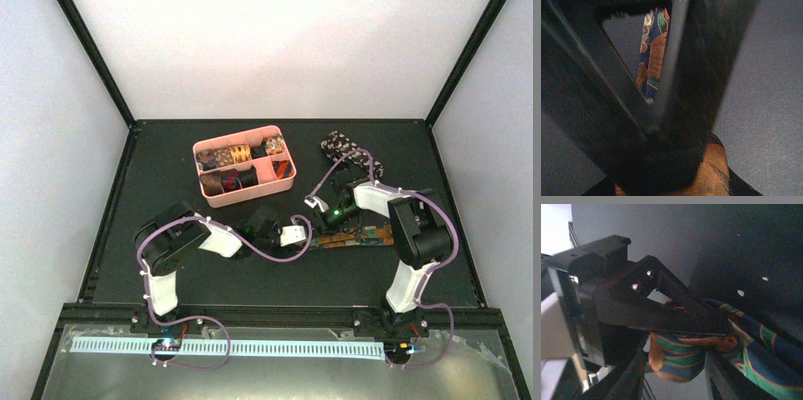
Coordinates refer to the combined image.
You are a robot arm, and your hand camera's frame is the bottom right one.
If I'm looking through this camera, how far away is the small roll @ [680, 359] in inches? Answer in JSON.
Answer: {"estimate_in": 3.9}
